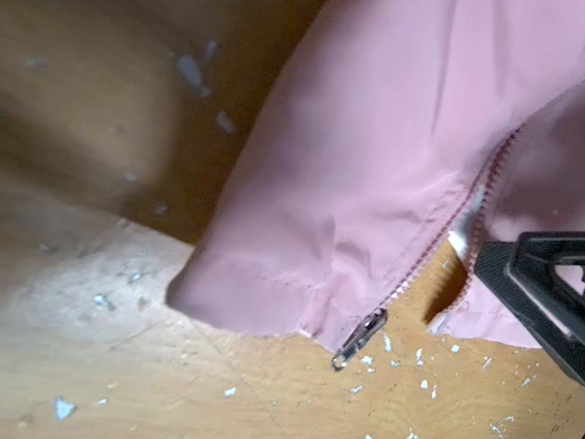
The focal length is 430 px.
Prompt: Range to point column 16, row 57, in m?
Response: 0.108 metres

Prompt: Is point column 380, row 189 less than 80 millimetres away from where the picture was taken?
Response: no

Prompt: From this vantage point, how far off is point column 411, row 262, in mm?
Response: 179 millimetres

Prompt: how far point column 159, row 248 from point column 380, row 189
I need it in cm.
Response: 7.2 centimetres

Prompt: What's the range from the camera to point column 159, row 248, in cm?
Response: 13.8 centimetres

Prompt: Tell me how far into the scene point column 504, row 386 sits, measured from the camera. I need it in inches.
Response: 12.7 inches

